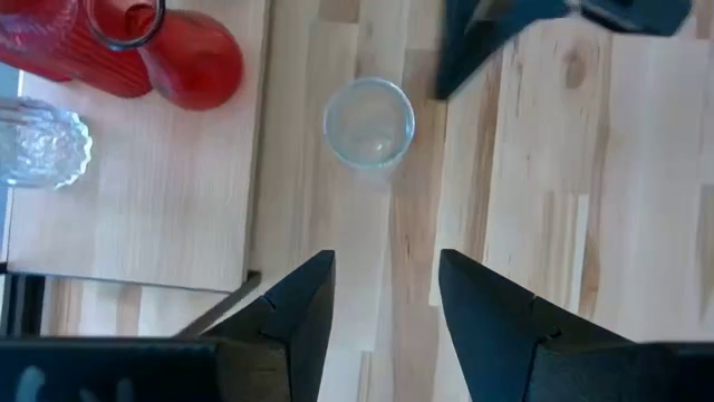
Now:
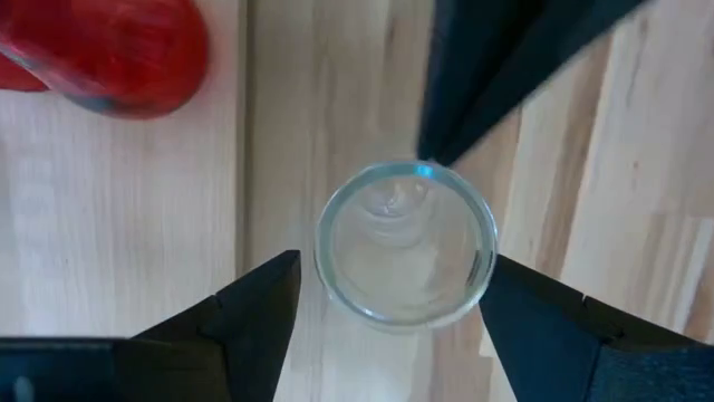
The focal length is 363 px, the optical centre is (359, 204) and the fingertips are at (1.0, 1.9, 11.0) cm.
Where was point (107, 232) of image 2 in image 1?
[161, 196]
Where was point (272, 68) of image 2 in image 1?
[279, 91]
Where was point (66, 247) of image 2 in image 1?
[130, 207]
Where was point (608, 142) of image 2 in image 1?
[507, 141]
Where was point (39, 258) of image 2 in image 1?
[111, 215]
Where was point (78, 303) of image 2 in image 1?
[133, 250]
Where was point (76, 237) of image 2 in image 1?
[139, 199]
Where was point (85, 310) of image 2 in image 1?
[136, 255]
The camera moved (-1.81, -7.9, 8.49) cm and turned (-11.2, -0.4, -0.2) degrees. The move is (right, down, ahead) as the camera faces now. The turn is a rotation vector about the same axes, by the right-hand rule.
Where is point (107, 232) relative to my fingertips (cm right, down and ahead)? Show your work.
Same point in image 1: (161, 196)
Lens distortion: small
With the camera's turn undone = (161, 196) rotated by (11.2, 0.4, 0.2) degrees = (160, 123)
Shift in y = 123 - 232 = -109 px
Pixels from centre = 123 - 204 = -81 px
Depth = (focal length * move down - pixels from centre * move ahead) / shift = (363 * (-7.9) - (-81) * 8.49) / (-109) = (-2867.7 - (-687.69)) / (-109) = -2180.01 / (-109) = 20.0 cm
Right of the camera ~ -14.1 cm
Down from the camera ~ 1.6 cm
Offset = (right, down, depth) - fingertips = (-14.1, 1.6, 20.0) - (1.0, 1.9, 11.0) = (-15.1, -0.3, 9.0) cm
Would closing now pinch that exact spot? no
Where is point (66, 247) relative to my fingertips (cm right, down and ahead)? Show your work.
Same point in image 1: (130, 207)
Lens distortion: small
With the camera's turn undone = (130, 207) rotated by (11.2, 0.4, 0.2) degrees = (130, 135)
Shift in y = 135 - 247 = -112 px
Pixels from centre = 135 - 204 = -69 px
Depth = (focal length * move down - pixels from centre * move ahead) / shift = (363 * (-7.9) - (-69) * 8.49) / (-112) = (-2867.7 - (-585.81)) / (-112) = -2281.89 / (-112) = 20.4 cm
Right of the camera ~ -16.7 cm
Down from the camera ~ 2.4 cm
Offset = (right, down, depth) - fingertips = (-16.7, 2.4, 20.4) - (1.0, 1.9, 11.0) = (-17.7, 0.5, 9.4) cm
Would closing now pinch that exact spot? no
